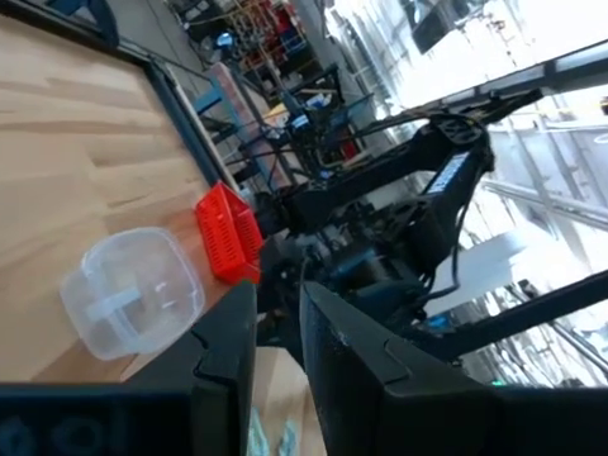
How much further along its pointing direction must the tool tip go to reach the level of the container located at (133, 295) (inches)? 9.8 in.
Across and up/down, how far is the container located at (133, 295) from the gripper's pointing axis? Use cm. 11.7 cm left, then 13.5 cm down.
